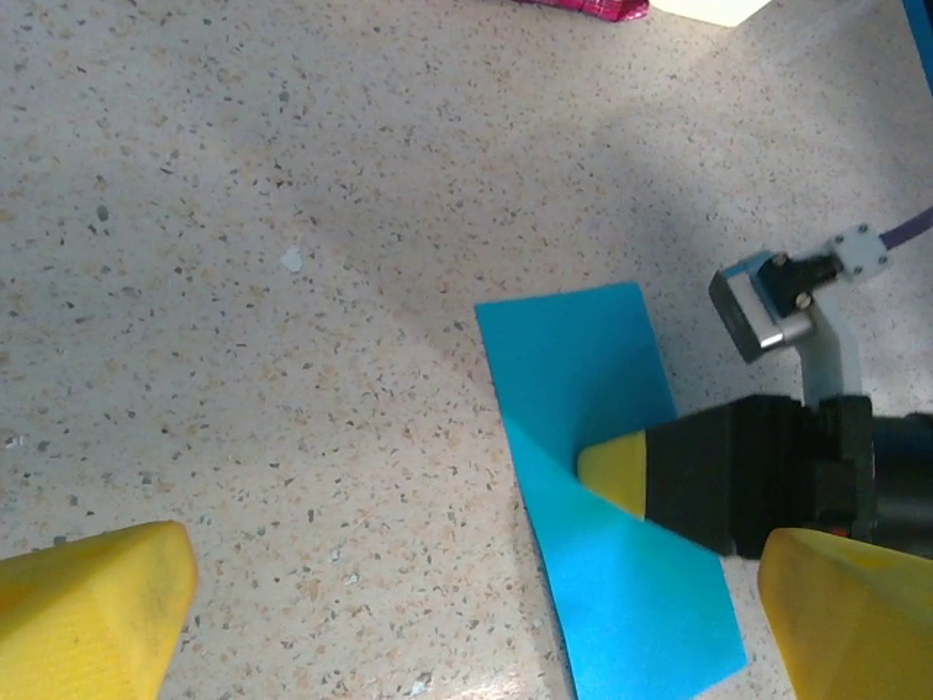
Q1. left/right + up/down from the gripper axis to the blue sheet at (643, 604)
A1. right by 0.08 m and down by 0.15 m

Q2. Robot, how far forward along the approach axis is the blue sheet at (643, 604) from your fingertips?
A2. 0.11 m

